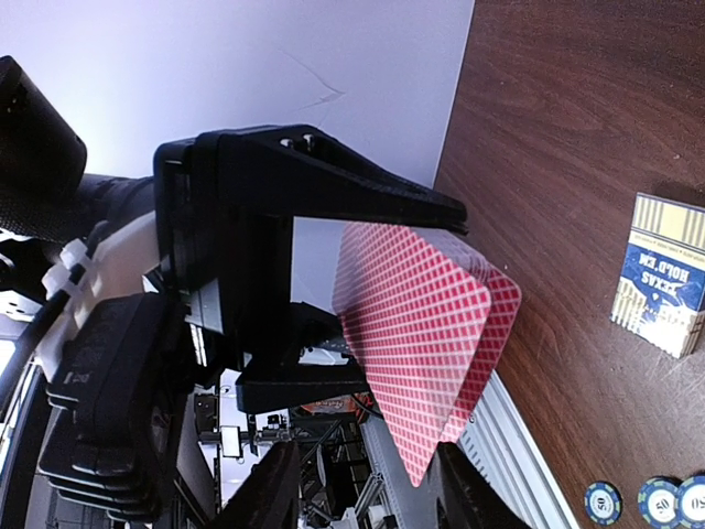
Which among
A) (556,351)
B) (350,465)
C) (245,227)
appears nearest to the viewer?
(245,227)

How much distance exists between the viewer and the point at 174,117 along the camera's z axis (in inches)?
18.13

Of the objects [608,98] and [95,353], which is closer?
[95,353]

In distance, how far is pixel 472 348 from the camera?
8.3 centimetres

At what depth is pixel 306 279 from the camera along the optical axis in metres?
0.667

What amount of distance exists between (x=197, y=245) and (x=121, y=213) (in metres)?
0.050

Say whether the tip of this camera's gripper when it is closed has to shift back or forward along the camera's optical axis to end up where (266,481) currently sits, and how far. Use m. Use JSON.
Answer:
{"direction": "back", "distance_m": 0.021}

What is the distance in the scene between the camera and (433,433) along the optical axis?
0.097 metres

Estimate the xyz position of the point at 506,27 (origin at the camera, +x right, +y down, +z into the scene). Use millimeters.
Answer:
(164, -259, 335)

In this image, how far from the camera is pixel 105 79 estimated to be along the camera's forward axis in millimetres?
398

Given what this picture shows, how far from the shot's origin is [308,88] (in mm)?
474

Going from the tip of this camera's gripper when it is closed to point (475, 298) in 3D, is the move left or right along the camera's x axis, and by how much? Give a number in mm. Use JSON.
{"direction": "right", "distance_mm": 25}

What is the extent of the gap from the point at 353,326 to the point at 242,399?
55 mm

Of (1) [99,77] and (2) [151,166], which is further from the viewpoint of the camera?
(2) [151,166]

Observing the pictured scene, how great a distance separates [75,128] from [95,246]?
1.728ft

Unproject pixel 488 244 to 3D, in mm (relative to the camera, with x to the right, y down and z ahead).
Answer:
(147, -20, 405)

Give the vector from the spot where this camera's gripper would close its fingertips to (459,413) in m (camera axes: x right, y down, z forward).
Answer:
(0.028, -0.010, 0.009)

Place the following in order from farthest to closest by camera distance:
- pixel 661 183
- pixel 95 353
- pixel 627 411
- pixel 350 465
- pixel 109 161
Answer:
1. pixel 350 465
2. pixel 109 161
3. pixel 627 411
4. pixel 661 183
5. pixel 95 353

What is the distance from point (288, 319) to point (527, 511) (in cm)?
33.4

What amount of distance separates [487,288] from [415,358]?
0.036m

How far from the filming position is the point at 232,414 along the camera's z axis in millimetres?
3456

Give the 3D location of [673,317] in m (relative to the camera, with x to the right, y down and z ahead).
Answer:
(0.192, 0.034, 0.169)

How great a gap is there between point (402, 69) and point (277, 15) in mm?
186

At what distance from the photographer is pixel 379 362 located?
5.11 inches

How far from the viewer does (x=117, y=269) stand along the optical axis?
9.6 cm

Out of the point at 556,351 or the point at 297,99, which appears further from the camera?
the point at 297,99

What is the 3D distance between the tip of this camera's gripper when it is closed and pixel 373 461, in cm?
83.1
